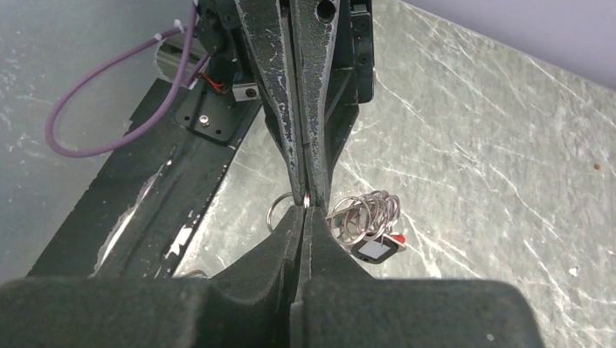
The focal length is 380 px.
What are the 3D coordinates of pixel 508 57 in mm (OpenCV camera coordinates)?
(317, -184, 582)

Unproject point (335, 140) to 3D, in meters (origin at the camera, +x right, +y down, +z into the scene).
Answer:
(0.013, -0.016, 0.184)

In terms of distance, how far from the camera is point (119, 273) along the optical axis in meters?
0.38

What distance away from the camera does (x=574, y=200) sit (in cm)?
49.5

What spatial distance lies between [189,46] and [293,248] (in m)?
0.35

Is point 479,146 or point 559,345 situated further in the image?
point 479,146

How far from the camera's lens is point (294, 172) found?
14.9 centimetres

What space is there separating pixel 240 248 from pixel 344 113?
25.3 centimetres

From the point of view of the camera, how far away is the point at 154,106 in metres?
0.45

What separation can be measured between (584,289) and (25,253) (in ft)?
2.01

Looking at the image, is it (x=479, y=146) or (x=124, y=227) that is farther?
(x=479, y=146)

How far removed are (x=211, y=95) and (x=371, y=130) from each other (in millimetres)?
206

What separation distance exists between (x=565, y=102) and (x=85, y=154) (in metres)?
0.65

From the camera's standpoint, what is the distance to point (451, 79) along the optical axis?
1.787 ft

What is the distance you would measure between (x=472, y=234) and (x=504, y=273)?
57 mm

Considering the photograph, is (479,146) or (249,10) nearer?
(249,10)

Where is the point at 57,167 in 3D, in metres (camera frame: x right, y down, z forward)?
(-0.265, -0.007, 0.406)

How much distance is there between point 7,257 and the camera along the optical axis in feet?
1.20

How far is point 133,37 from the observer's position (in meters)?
0.48

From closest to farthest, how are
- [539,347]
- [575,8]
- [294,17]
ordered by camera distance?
[539,347]
[294,17]
[575,8]

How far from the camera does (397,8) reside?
23.10 inches

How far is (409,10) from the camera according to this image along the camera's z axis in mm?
590

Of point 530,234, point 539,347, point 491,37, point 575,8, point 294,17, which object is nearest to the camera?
point 539,347
